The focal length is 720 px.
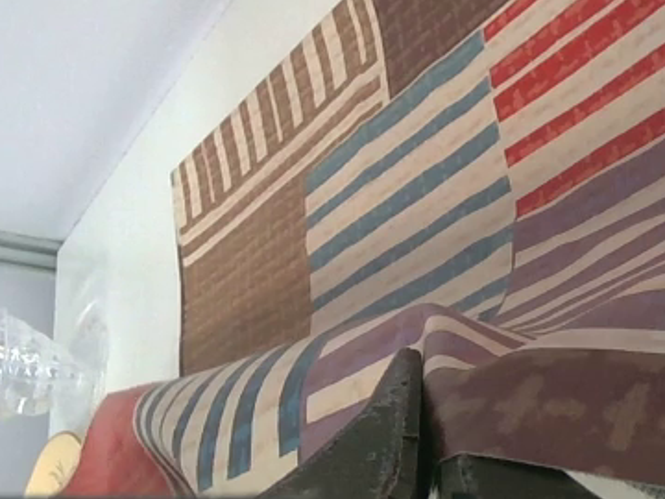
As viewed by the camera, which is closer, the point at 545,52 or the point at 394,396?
the point at 394,396

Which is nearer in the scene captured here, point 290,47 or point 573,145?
point 573,145

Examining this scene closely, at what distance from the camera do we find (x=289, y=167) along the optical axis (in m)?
0.467

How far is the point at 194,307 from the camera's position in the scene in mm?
537

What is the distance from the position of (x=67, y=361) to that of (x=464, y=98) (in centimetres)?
49.7

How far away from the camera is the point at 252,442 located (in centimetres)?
23.3

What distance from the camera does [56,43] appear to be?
0.656 metres

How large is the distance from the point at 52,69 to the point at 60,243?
27.7 centimetres

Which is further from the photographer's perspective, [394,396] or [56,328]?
[56,328]

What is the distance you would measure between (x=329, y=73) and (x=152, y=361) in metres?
0.273

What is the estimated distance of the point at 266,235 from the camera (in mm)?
469

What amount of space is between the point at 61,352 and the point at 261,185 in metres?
0.311

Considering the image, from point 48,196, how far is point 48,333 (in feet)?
0.504

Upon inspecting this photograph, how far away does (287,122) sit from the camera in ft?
1.576

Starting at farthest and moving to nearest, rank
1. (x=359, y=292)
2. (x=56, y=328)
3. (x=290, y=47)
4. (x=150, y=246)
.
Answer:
(x=56, y=328)
(x=150, y=246)
(x=290, y=47)
(x=359, y=292)

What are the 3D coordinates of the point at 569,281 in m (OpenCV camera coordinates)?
(0.093, 0.012, 0.276)

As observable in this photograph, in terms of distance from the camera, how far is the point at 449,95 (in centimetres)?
34.6

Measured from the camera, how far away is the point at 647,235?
0.255 meters

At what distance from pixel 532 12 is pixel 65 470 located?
1.818 feet

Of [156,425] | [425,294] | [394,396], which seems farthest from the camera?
[425,294]

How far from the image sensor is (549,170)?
0.950 ft

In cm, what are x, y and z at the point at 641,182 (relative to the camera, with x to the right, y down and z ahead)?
(11.7, -2.6, 26.3)

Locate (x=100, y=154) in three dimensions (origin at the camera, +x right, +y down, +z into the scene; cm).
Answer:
(-23.2, -9.6, 78.0)
